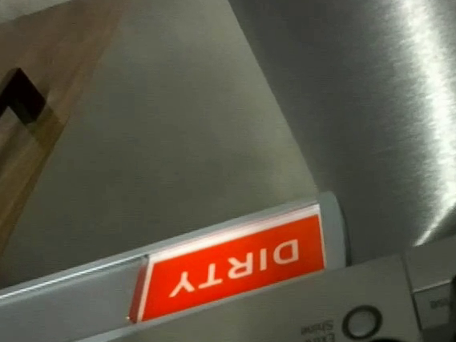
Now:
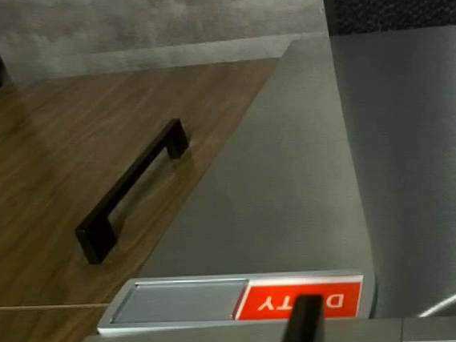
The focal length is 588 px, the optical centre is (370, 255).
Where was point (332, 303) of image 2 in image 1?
[282, 256]
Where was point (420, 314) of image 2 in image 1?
[416, 241]
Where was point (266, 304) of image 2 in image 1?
[181, 285]
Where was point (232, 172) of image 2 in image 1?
[104, 115]
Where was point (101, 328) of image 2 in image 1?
out of view
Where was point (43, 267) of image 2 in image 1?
out of view
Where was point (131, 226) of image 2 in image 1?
out of view
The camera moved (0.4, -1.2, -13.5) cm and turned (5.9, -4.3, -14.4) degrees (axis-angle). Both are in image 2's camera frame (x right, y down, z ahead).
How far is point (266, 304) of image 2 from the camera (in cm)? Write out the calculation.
Match in image 1: (181, 285)
Lens distortion: small
With the camera's turn undone = (181, 285) rotated by (-5.9, 4.3, 14.4) degrees = (218, 302)
Shift in x = 218 - 266 = -48 px
Pixels from centre = 218 - 370 = -152 px
Depth = (focal length · move right - pixels from centre · move ahead) / shift = (588 · 0.4 - (-152) · (-13.5)) / (-48) = (235.2 - 2052) / (-48) = -1816.8 / (-48) = 37.9 cm
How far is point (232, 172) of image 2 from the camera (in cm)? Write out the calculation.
Match in image 1: (104, 115)
Lens distortion: small
With the camera's turn undone = (104, 115) rotated by (-5.9, 4.3, 14.4) degrees = (194, 127)
Shift in y = 127 - 172 = -45 px
Pixels from centre = 127 - 255 = -128 px
Depth = (focal length · move down - pixels from centre · move ahead) / shift = (588 · (-1.2) - (-128) · (-13.5)) / (-45) = (-705.6 - 1728) / (-45) = -2433.6 / (-45) = 54.1 cm
